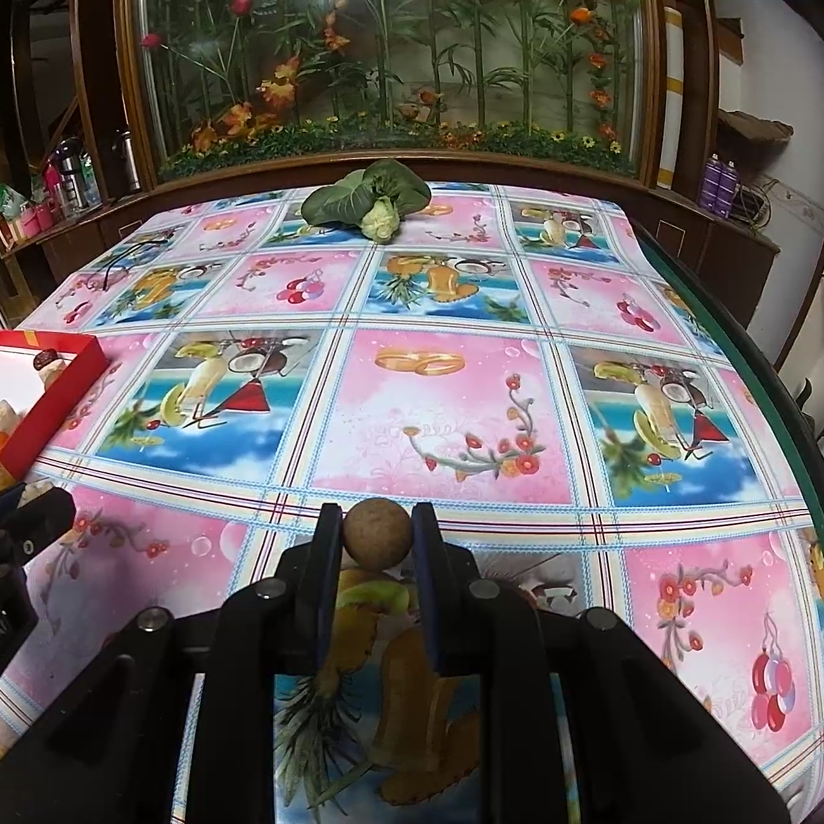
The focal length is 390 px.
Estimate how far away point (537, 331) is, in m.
0.254
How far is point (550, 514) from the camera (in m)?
0.158
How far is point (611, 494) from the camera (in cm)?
16.1
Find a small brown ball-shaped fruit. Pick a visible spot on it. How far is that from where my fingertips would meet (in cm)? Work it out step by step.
Where the fingertips would meet: pixel (376, 525), depth ~ 12.9 cm
Small brown ball-shaped fruit: pixel (376, 527), depth ~ 10.3 cm
Forward = object depth - fingertip depth = 10.3 - 12.9 = -2.6 cm
Right of the fingertips ~ 0.0 cm
Down from the fingertips ~ -0.7 cm
Distance = sqrt(forward**2 + right**2 + down**2) = sqrt((-2.6)**2 + 0.0**2 + (-0.7)**2) = 2.7 cm
